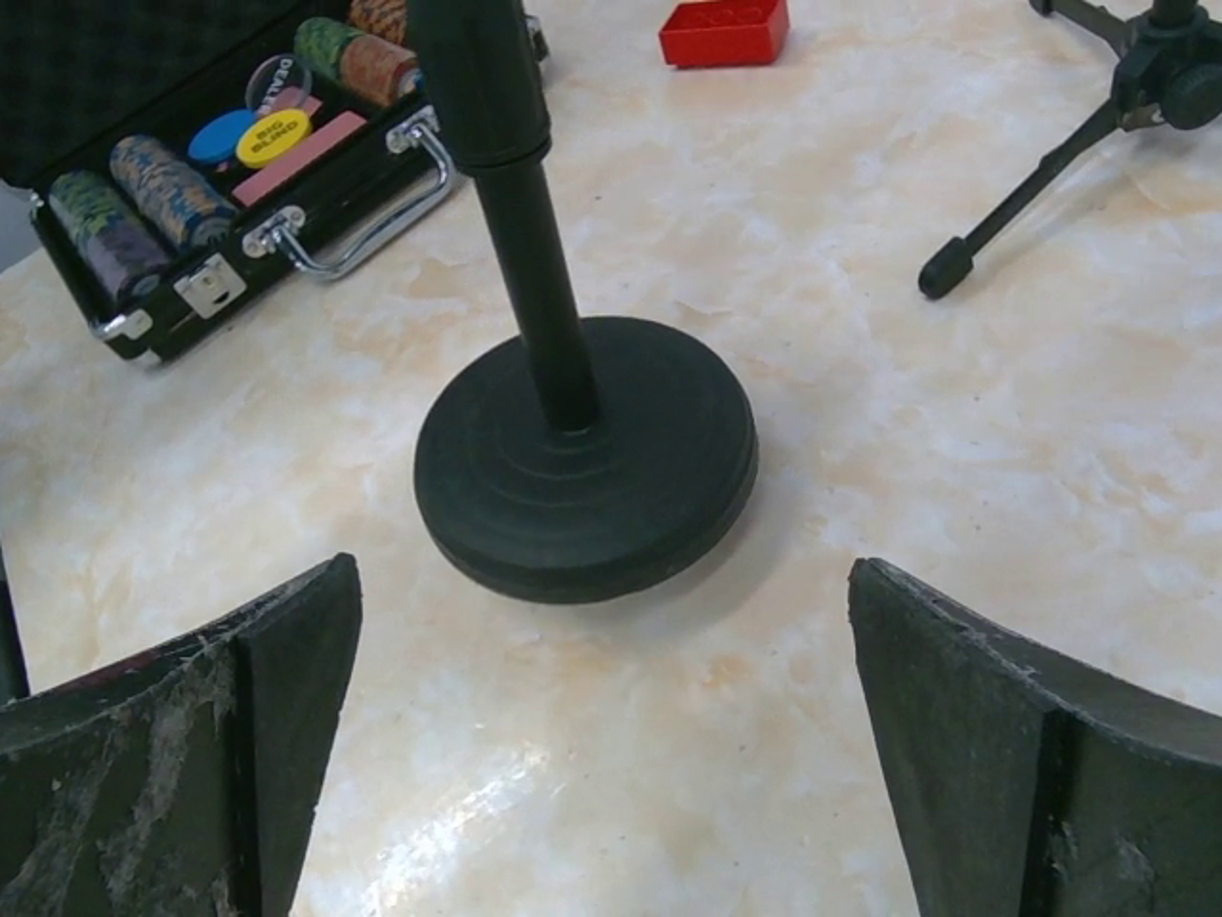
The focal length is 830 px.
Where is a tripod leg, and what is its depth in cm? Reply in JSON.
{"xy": [949, 266], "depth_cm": 30.6}
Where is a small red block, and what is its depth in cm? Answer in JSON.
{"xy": [724, 37], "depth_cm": 43.9}
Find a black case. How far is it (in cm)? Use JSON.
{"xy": [39, 77], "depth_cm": 52.6}
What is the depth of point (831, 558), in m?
0.263
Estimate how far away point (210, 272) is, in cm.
42.1
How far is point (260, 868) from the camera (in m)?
0.107
